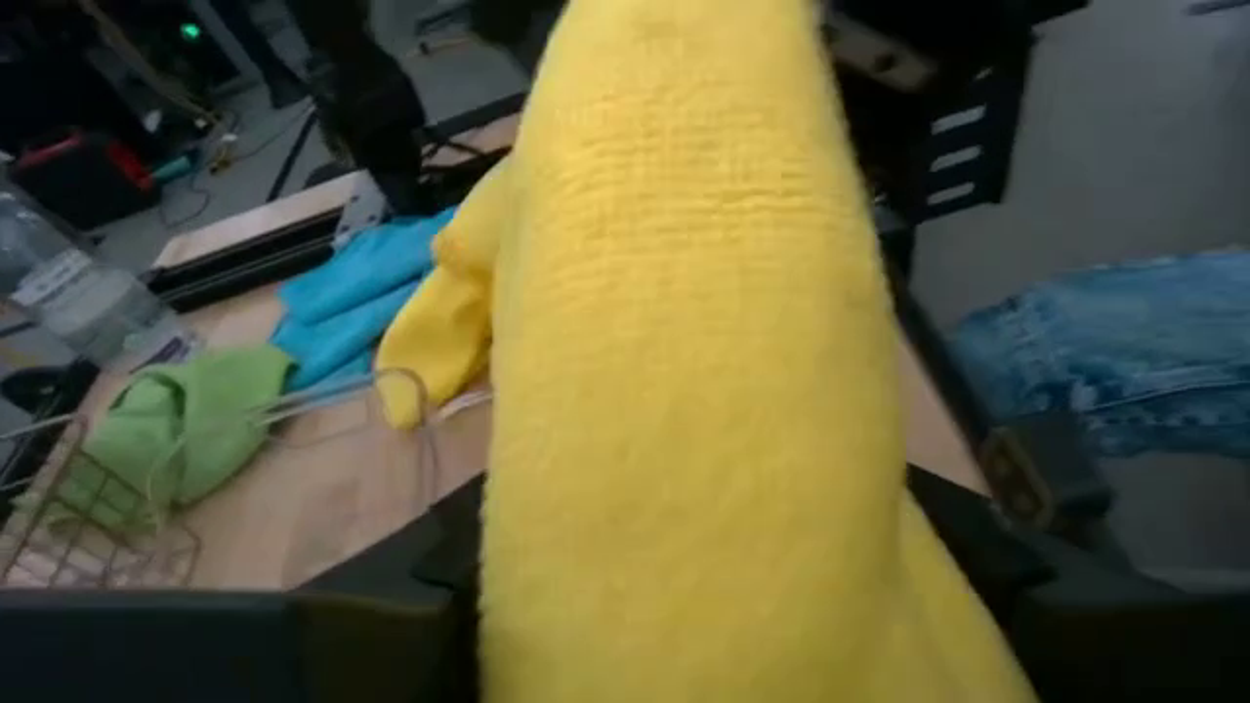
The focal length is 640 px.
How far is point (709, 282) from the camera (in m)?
0.063
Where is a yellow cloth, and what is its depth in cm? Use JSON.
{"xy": [717, 567], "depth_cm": 5.7}
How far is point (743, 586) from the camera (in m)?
0.057
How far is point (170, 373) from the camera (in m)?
0.531
